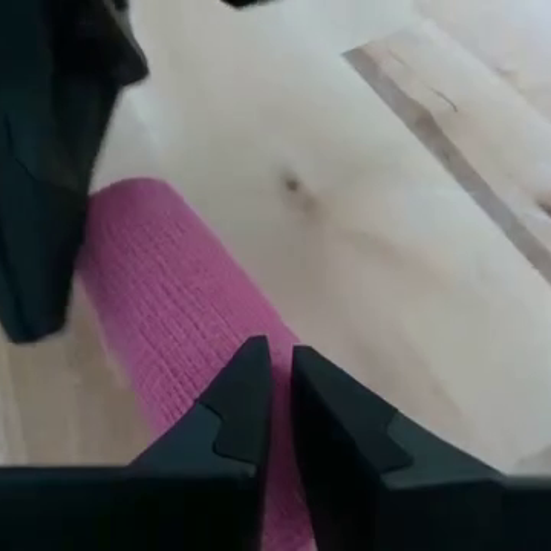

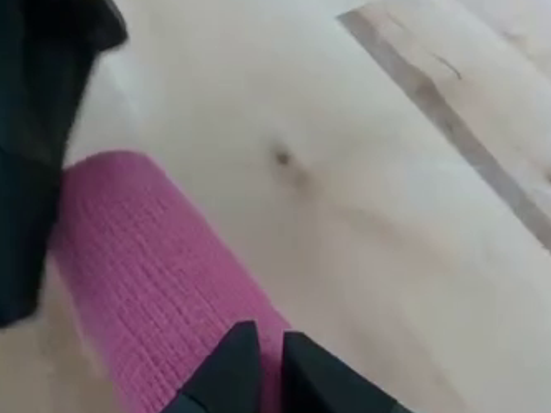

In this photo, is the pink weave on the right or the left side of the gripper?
left
